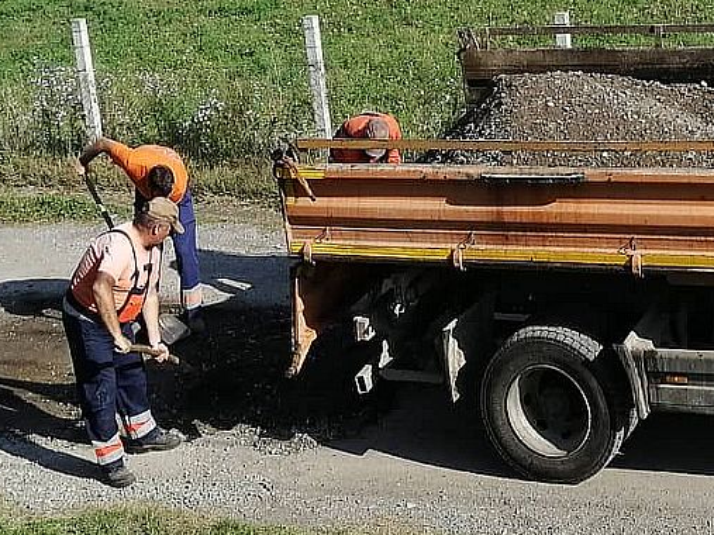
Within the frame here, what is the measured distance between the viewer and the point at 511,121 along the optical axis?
8011 millimetres

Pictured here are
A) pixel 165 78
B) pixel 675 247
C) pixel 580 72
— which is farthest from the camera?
pixel 165 78

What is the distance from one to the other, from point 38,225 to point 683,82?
589 centimetres

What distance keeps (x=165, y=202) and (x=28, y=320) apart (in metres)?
3.33

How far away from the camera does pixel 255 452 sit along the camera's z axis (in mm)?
7543

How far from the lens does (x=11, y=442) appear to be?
7.93 metres

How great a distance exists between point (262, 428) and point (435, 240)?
170 centimetres

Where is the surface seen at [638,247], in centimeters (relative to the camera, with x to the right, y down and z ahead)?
(114, -8, 627)

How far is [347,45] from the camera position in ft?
68.3

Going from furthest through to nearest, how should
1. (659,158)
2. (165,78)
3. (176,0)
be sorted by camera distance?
(176,0), (165,78), (659,158)

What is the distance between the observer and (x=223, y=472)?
288 inches

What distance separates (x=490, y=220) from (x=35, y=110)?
9.12m

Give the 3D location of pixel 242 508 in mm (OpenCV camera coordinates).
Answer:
(-508, 1076, 6891)

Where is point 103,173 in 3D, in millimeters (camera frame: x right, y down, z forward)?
(-2260, -835, 13789)

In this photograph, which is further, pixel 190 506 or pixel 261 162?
pixel 261 162

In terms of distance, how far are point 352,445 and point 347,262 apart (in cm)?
108

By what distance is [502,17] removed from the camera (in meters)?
21.3

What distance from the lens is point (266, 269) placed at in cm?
1077

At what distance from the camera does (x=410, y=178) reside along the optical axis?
21.7ft

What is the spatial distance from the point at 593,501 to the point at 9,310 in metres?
5.01

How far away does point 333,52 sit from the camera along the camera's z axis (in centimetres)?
2032

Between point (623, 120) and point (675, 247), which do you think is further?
point (623, 120)

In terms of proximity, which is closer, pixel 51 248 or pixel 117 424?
pixel 117 424
